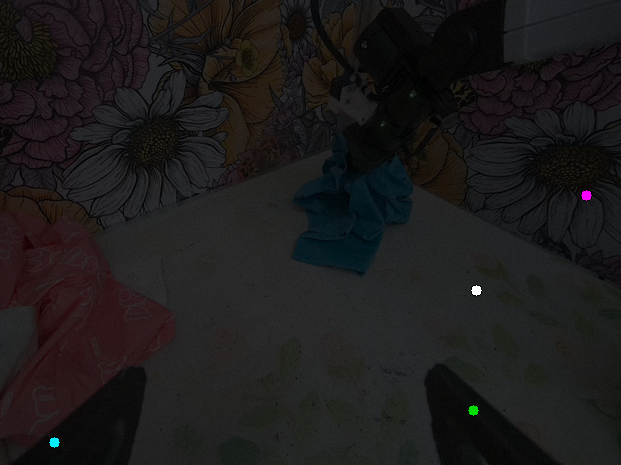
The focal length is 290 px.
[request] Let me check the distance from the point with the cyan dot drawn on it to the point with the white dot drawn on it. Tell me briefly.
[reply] Around 55.0cm.
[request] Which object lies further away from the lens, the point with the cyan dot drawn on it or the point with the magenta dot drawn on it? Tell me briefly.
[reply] The point with the magenta dot drawn on it, it's more distant.
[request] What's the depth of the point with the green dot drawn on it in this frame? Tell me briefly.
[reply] 8.2cm, roughly.
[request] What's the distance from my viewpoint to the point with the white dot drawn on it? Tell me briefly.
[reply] Depth: 50.3cm.
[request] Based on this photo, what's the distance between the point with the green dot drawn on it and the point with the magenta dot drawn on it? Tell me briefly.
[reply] They're about 69.8cm apart.
